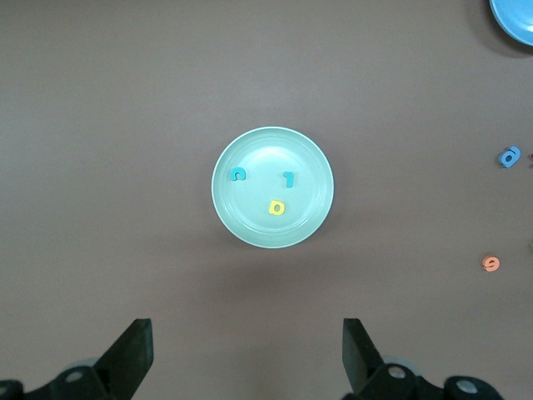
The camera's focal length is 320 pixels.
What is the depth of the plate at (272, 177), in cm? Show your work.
True size ~ 19.6 cm
Edge pixels: (211, 187), (333, 187)
Apparent size = 333 - 211 = 122 px
Depth = focal length * true size / apparent size = 320 * 19.6 / 122 = 51.4 cm
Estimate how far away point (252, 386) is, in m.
0.60
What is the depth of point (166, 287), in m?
0.57
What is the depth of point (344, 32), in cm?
50.9
